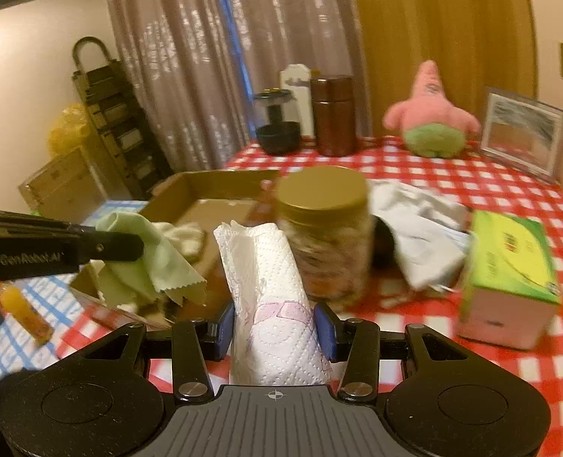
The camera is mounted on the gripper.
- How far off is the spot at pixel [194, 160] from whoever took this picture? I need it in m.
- 2.099 m
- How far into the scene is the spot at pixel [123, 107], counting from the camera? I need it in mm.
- 1868 mm
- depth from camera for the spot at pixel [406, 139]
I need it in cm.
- 57.4 cm
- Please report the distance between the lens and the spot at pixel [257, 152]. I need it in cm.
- 75.2 cm
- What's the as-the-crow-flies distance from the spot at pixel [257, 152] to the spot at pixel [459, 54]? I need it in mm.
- 617 mm
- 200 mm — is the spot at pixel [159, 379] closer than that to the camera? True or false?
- false
